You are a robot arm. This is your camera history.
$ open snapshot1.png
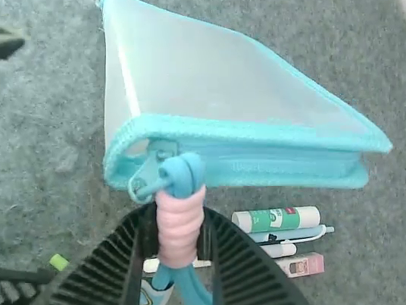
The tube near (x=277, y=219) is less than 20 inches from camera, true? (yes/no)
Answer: yes
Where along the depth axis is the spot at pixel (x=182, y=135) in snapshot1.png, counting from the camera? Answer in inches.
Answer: The spot at pixel (x=182, y=135) in snapshot1.png sits 5.1 inches from the camera.
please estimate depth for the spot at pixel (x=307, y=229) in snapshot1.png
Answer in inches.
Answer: Seen from the camera, the spot at pixel (x=307, y=229) in snapshot1.png lies at a depth of 12.7 inches.
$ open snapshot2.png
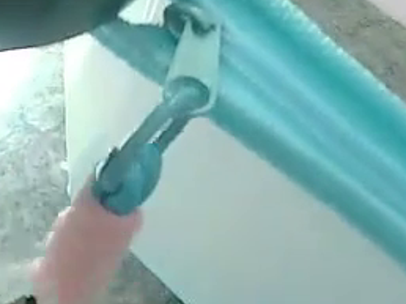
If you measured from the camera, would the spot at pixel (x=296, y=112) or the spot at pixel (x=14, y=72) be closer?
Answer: Of the spot at pixel (x=296, y=112) and the spot at pixel (x=14, y=72), the lower depth value goes to the spot at pixel (x=296, y=112).
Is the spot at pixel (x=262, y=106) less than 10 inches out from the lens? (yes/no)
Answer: yes
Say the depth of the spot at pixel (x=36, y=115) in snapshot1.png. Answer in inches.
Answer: The spot at pixel (x=36, y=115) in snapshot1.png lies at roughly 10.7 inches from the camera.
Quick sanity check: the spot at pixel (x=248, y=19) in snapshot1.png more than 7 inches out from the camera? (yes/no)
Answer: yes
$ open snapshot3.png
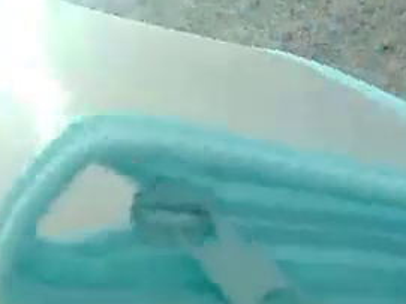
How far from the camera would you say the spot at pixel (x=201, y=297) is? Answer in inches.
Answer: By my estimate, the spot at pixel (x=201, y=297) is 3.9 inches from the camera.
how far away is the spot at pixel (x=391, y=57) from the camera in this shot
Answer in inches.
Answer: The range from the camera to the spot at pixel (x=391, y=57) is 11.6 inches.
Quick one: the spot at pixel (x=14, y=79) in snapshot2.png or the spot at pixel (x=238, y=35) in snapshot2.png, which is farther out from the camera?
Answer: Of the pair the spot at pixel (x=238, y=35) in snapshot2.png and the spot at pixel (x=14, y=79) in snapshot2.png, the one farther out is the spot at pixel (x=14, y=79) in snapshot2.png.
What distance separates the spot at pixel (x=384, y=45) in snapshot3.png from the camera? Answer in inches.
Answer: By my estimate, the spot at pixel (x=384, y=45) in snapshot3.png is 11.8 inches from the camera.
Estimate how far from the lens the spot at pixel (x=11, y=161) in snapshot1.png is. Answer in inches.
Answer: The camera sees the spot at pixel (x=11, y=161) in snapshot1.png at a depth of 10.5 inches.
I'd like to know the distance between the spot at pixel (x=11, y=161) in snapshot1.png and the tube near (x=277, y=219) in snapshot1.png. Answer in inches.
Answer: Going straight from the spot at pixel (x=11, y=161) in snapshot1.png to the tube near (x=277, y=219) in snapshot1.png covers 8.9 inches.
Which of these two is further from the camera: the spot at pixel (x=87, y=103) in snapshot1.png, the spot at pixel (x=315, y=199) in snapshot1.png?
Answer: Out of the spot at pixel (x=87, y=103) in snapshot1.png and the spot at pixel (x=315, y=199) in snapshot1.png, the one further from the camera is the spot at pixel (x=315, y=199) in snapshot1.png.
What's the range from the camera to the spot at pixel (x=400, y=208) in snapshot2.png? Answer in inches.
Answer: Relative to the camera, the spot at pixel (x=400, y=208) in snapshot2.png sits at a depth of 5.9 inches.
